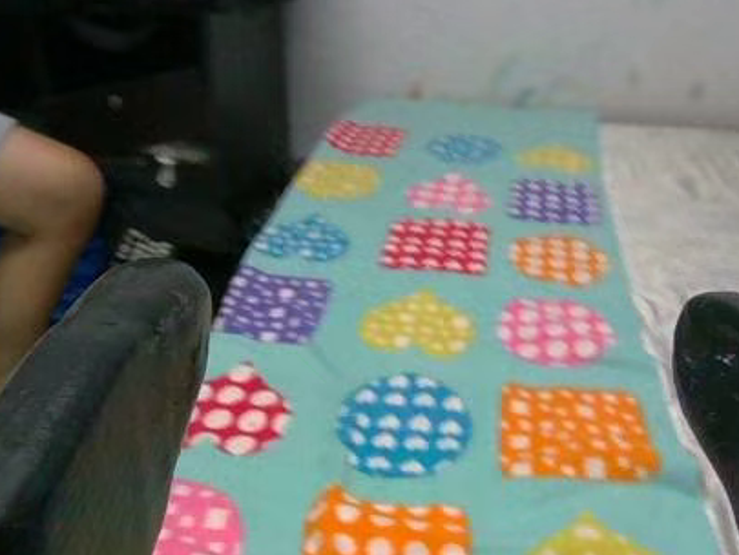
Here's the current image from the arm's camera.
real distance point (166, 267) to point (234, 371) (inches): 25.2
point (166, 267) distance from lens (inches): 3.7
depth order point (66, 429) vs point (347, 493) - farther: point (347, 493)
